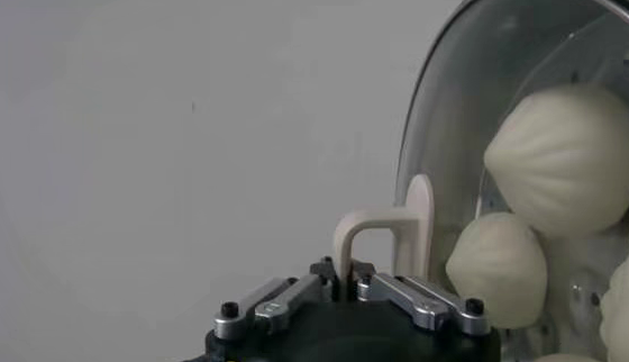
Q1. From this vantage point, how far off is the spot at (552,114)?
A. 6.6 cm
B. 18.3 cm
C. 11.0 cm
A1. B. 18.3 cm

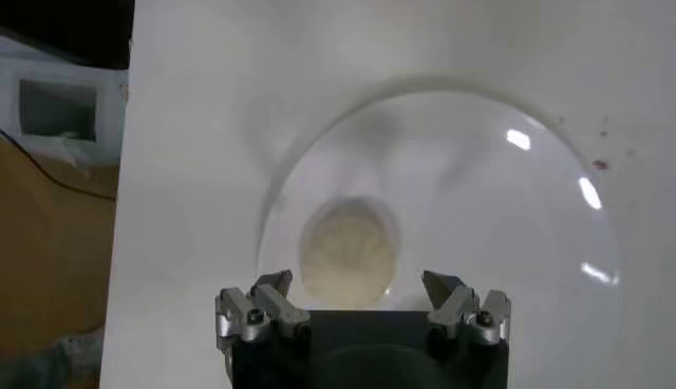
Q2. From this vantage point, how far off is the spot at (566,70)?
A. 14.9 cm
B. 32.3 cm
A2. B. 32.3 cm

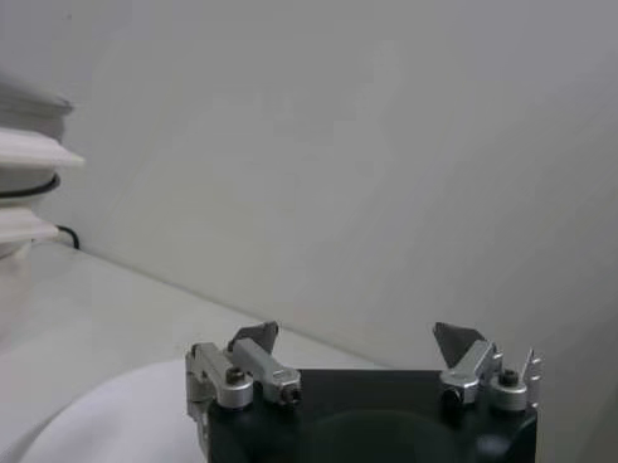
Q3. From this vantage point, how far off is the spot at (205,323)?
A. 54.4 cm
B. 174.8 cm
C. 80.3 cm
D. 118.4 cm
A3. A. 54.4 cm

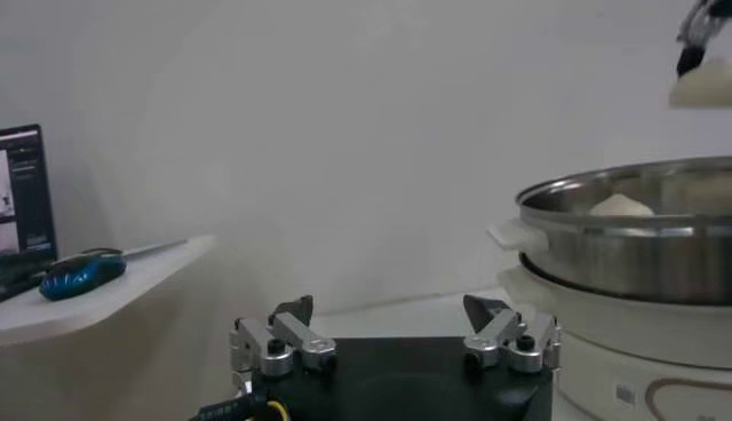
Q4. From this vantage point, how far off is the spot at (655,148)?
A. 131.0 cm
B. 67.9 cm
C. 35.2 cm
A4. B. 67.9 cm

